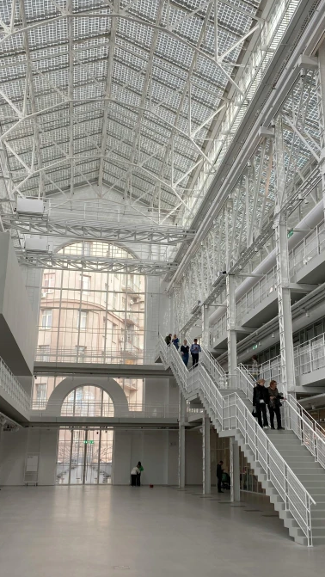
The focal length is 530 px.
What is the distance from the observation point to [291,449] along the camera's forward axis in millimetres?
15816

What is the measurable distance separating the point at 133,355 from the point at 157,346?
247 cm

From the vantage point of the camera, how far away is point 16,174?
37373mm

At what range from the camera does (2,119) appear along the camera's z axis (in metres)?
31.4

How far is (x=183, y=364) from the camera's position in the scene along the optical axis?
28.6m

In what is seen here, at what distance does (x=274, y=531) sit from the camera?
13352 millimetres

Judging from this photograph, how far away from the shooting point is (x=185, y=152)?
34.9 meters

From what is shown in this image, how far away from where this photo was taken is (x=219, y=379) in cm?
2667

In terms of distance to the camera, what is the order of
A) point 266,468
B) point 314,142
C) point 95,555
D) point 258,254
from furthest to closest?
point 258,254
point 314,142
point 266,468
point 95,555

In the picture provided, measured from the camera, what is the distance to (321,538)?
1189 centimetres

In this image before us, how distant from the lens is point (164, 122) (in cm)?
2989

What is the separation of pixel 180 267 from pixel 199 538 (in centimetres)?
2702

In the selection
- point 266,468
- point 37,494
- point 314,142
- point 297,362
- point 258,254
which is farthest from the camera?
point 258,254

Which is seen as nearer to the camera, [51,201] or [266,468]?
[266,468]

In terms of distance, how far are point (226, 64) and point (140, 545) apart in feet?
64.4

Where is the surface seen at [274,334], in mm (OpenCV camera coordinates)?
(5529, 2251, 26022)

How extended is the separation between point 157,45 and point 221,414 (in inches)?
728

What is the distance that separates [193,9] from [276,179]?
371 inches

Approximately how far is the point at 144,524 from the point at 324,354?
8257mm

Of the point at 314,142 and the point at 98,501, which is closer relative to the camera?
the point at 314,142

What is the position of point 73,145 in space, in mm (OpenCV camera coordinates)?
(-6084, -9751, 37172)

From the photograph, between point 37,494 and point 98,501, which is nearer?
point 98,501

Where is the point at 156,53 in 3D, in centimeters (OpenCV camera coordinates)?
(-31, -1186, 2758)
